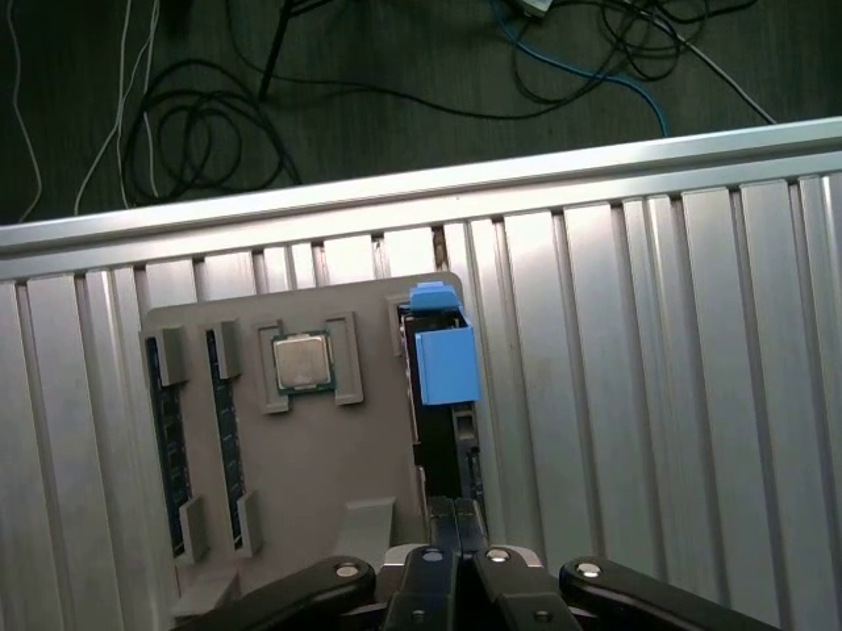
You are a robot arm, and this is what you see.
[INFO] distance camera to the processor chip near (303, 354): 32 cm
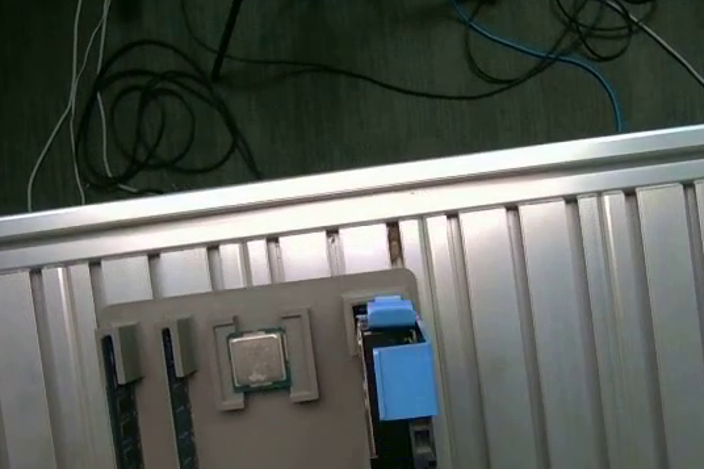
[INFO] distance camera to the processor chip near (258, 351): 32 cm
